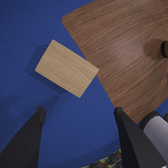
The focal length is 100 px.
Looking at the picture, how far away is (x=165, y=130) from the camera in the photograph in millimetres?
196

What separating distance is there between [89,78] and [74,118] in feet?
0.407

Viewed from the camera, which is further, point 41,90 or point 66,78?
point 41,90

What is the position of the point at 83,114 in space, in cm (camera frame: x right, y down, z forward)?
(0.0, 7.3, 24.6)

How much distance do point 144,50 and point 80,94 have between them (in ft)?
0.629

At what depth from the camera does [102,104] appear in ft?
0.802

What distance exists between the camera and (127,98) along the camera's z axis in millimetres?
249

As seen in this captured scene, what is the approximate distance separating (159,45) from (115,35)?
139 mm

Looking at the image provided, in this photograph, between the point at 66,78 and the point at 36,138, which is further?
the point at 66,78

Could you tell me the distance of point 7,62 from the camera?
19.0cm

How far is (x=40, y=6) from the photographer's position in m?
0.167

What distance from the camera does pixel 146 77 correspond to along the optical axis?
24.1 cm

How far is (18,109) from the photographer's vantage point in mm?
223

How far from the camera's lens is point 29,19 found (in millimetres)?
172

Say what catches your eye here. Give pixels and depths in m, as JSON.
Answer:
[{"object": "block", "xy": [66, 69], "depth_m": 0.164}]

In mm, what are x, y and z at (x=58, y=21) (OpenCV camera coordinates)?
(-50, -127, 184)

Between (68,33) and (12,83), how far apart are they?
6.68 inches
